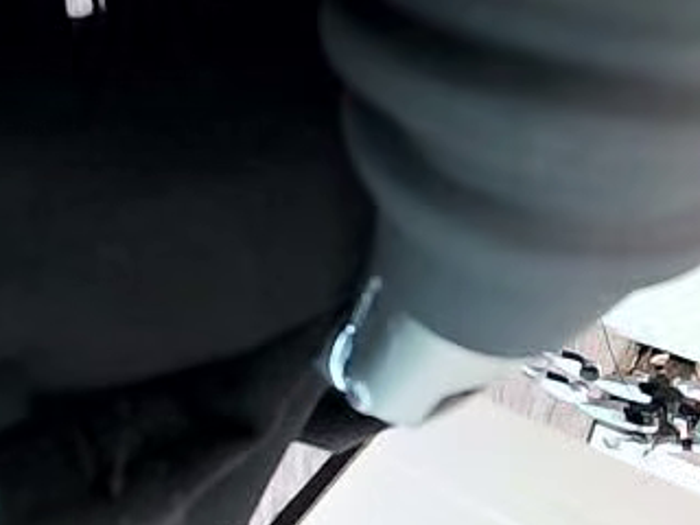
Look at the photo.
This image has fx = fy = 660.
Prompt: I need to know if pixel x=613, y=289 is closer than 7 cm to the camera. Reply YES or NO.
Response: NO

Prompt: How far is pixel x=628, y=195 from where the picture was taken? Reply in plain English.
Response: 9 cm or so.

Prompt: How much distance separates the camera from pixel x=366, y=71? Reply in plain English.
Response: Maybe 9 cm.

Prompt: Looking at this photo, what's the depth of pixel x=563, y=226? Reply in plain English.
Response: It's roughly 9 cm from the lens.

Prompt: What's the distance between pixel x=613, y=289 and pixel x=366, y=71? Reply in plain English.
Response: I get 5 cm.

Prompt: Estimate how far from the lens pixel x=386, y=44 is. Reply in plain English.
Response: Pixel x=386, y=44 sits about 8 cm away.

Prompt: How far off is pixel x=587, y=204 from pixel x=386, y=44? Reply in plain English.
Response: approx 3 cm

